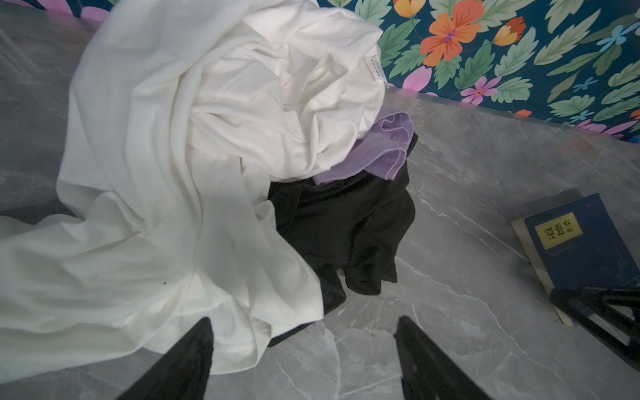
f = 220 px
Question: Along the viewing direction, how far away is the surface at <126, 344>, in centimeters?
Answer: 16.0 cm.

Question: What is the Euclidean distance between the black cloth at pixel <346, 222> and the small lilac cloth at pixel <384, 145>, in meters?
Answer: Approximately 0.069 m.

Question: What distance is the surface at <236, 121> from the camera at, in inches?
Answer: That's 6.3 in.

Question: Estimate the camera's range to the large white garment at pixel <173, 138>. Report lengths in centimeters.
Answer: The large white garment at pixel <173, 138> sits about 14.6 cm away.

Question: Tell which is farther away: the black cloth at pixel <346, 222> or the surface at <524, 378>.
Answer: Looks like the surface at <524, 378>.

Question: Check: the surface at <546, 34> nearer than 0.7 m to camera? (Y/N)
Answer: Y

